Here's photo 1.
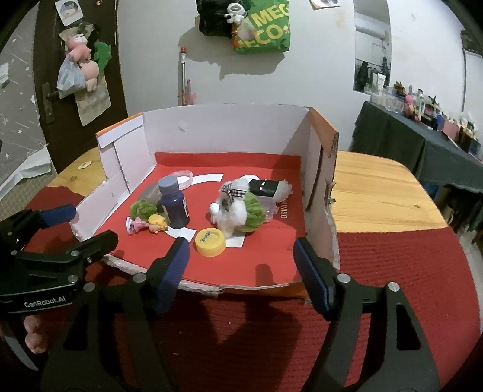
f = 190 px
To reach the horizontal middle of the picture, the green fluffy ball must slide right.
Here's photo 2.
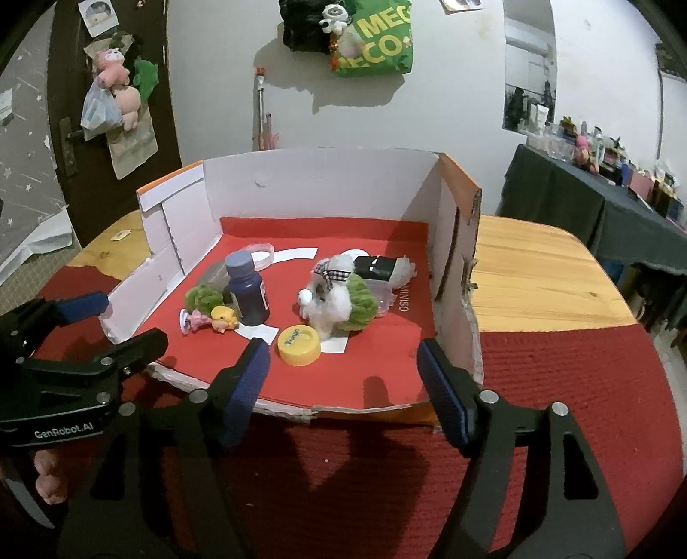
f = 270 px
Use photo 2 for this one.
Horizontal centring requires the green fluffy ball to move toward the right.
